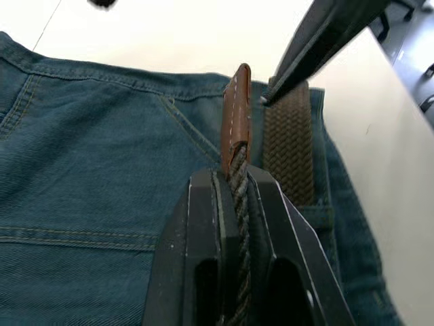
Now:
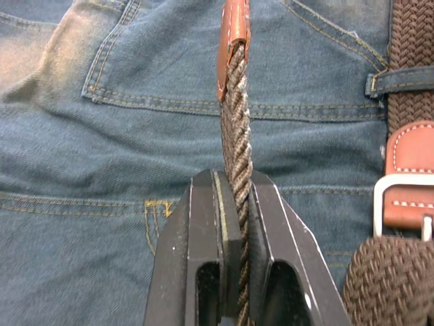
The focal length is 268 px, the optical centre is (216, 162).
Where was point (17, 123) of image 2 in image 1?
out of view
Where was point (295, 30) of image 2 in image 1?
[184, 149]
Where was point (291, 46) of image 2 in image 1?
[180, 166]
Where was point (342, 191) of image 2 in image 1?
out of view
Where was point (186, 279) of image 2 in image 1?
on the gripper
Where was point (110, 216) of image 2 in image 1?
out of view
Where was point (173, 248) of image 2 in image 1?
on the gripper
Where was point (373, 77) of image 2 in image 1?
hidden
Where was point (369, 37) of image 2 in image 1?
hidden
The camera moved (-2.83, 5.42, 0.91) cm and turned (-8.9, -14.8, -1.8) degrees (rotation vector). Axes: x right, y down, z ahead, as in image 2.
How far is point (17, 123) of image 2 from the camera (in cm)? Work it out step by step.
In image 1: out of view, so can't triangulate
Depth by eye: about 19.6 cm
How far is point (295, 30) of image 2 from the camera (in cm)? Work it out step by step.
In image 1: (184, 149)
Lens distortion: small
With the camera's turn undone = (184, 149) rotated by (8.9, 14.8, 1.8) degrees = (255, 106)
Parallax in y = 106 - 30 = 76 px
Pixels from centre = 106 - 162 = -56 px
Depth = (focal length * move down - pixels from centre * move ahead) / parallax = (268 * 5.42 - (-56) * 0.91) / 76 = (1452.56 - (-50.96)) / 76 = 1503.52 / 76 = 19.8 cm
